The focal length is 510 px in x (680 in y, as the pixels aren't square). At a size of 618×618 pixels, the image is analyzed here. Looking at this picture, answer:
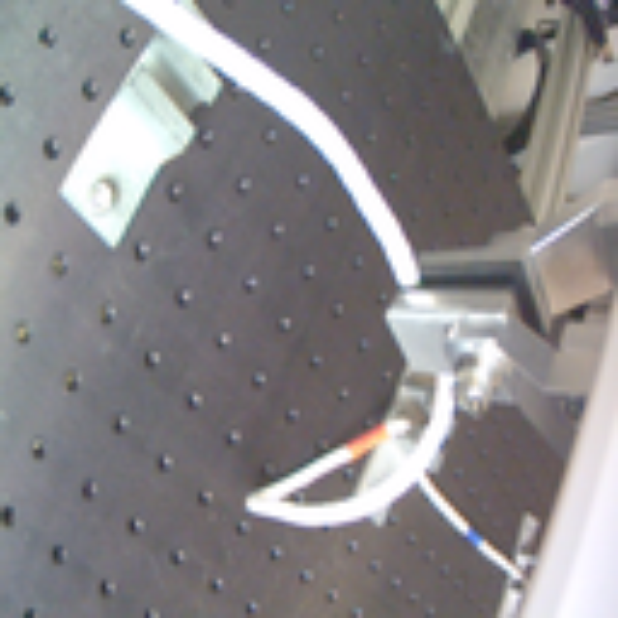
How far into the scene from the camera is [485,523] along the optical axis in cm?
38.1

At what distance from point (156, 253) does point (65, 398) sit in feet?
0.199

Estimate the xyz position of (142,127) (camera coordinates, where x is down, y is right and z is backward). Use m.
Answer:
(-0.055, -0.066, -0.195)

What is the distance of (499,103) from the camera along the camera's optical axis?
694 millimetres

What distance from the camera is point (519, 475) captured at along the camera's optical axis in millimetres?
413

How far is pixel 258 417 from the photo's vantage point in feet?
0.808

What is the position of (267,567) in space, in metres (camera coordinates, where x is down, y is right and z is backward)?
(0.101, -0.019, -0.251)

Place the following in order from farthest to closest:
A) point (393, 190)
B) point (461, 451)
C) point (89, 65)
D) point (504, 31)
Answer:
point (504, 31), point (461, 451), point (393, 190), point (89, 65)

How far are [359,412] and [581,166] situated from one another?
2.780 ft

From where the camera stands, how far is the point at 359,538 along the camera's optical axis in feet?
0.956

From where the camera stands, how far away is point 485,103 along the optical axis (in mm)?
369

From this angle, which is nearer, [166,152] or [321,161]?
[166,152]

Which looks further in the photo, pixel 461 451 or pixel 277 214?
pixel 461 451

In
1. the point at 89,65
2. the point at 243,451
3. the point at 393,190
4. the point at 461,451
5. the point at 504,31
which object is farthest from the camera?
the point at 504,31

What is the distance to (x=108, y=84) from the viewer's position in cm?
19.7

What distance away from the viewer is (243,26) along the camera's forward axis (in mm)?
236

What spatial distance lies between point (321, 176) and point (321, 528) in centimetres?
14.5

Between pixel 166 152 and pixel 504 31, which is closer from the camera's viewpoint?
pixel 166 152

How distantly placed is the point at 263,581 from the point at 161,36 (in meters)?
0.202

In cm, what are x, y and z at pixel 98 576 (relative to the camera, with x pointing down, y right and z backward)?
(8.7, -8.9, -19.6)

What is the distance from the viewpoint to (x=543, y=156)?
0.705 metres

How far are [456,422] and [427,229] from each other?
0.347 feet

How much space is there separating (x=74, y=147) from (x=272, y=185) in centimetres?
9.9
